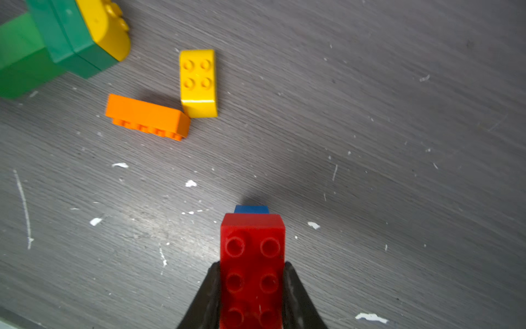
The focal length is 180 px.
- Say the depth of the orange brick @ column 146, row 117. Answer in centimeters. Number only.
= 16.0
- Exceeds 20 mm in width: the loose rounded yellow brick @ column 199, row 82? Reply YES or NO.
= YES.
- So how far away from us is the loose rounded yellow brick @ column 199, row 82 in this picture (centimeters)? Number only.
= 17.2
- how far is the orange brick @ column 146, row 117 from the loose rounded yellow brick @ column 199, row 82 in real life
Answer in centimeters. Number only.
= 5.4
